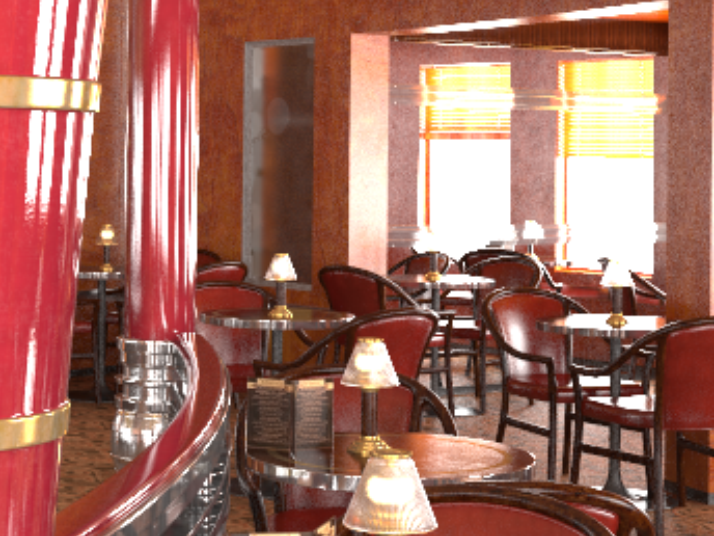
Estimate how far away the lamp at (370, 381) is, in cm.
411.6
